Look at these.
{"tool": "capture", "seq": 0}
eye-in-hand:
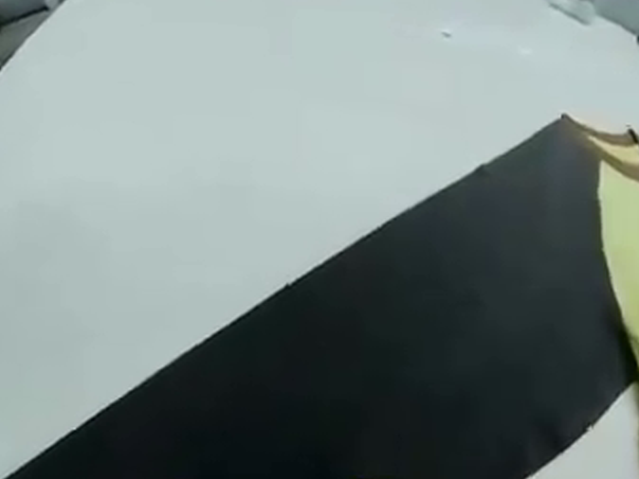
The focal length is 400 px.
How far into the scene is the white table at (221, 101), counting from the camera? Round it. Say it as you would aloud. Twenty-five centimetres
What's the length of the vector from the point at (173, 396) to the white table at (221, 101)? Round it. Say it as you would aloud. Twenty centimetres
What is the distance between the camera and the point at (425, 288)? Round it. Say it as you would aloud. Seventeen centimetres
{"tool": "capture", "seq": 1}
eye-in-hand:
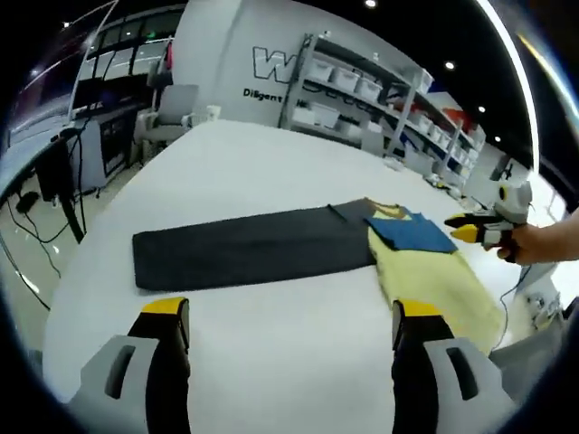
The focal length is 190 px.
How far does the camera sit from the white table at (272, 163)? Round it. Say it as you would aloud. Forty-eight centimetres
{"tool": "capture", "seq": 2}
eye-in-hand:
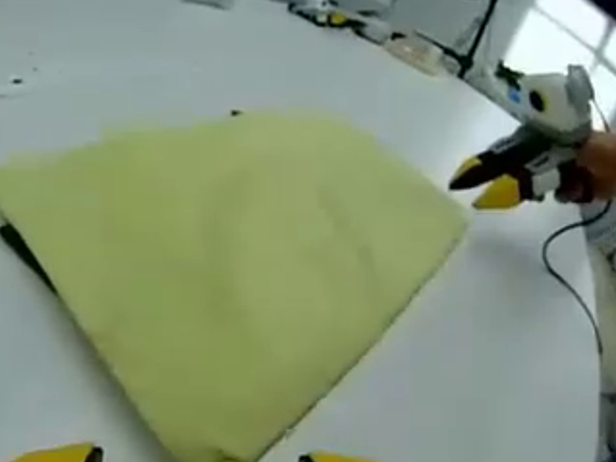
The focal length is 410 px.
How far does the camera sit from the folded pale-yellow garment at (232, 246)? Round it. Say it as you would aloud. Twenty-three centimetres
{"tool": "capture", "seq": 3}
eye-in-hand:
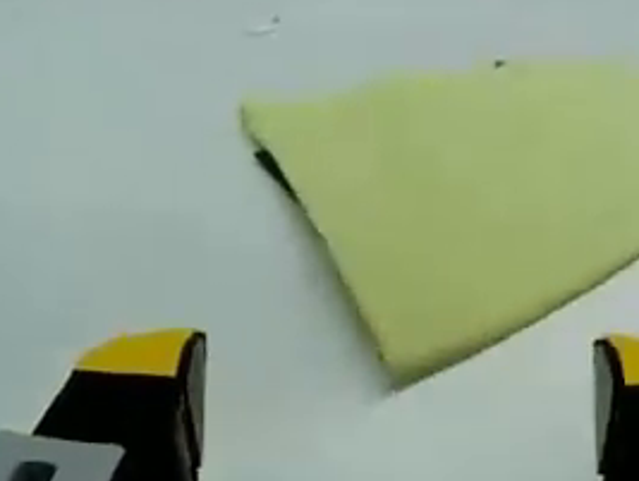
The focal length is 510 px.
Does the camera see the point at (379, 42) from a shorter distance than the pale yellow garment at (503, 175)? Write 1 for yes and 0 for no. 0
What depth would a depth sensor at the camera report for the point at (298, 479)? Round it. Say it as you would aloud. Seventeen centimetres
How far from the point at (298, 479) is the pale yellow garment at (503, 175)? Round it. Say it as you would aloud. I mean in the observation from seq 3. Twenty-two centimetres
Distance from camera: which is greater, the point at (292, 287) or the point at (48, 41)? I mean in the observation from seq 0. The point at (48, 41)
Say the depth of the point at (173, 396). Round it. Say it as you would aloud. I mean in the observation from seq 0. Thirteen centimetres
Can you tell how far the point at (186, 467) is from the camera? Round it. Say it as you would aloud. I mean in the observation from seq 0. Eleven centimetres
